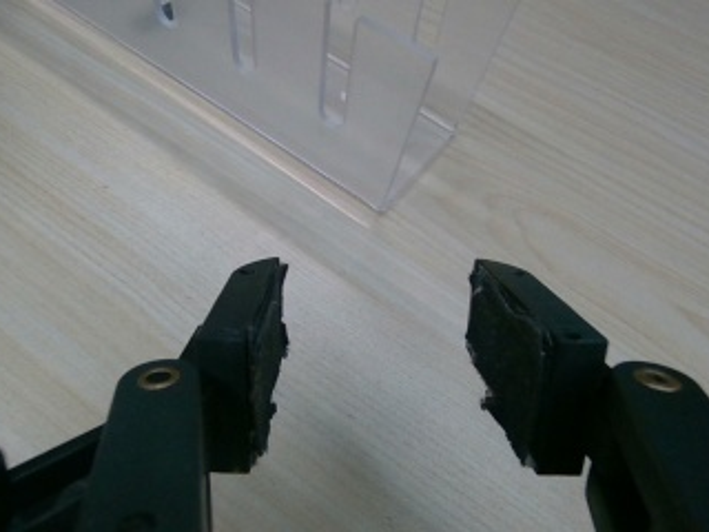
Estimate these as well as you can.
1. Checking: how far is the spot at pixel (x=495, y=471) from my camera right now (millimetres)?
144 millimetres.
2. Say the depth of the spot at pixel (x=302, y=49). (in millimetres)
I'd say 151 millimetres.
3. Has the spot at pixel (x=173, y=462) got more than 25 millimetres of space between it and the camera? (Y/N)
Y.
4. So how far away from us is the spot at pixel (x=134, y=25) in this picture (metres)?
I'd say 0.194 metres.
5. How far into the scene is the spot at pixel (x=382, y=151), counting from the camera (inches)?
The camera is 6.4 inches from the spot at pixel (x=382, y=151).
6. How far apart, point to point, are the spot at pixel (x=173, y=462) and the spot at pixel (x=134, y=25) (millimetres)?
My estimate is 199 millimetres.
